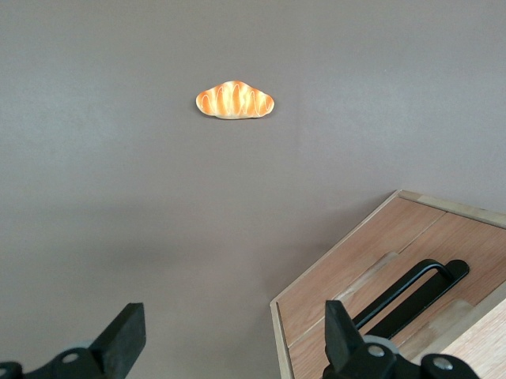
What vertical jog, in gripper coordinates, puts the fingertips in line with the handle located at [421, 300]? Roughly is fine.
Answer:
down 9 cm
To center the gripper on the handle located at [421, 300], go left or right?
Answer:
right
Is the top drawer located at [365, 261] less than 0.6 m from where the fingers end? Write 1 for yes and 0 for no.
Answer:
1
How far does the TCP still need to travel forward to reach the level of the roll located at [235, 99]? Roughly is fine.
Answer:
37 cm
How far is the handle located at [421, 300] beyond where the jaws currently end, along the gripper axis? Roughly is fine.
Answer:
16 cm
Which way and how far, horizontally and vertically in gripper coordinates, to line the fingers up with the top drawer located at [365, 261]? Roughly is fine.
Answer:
right 18 cm / down 10 cm
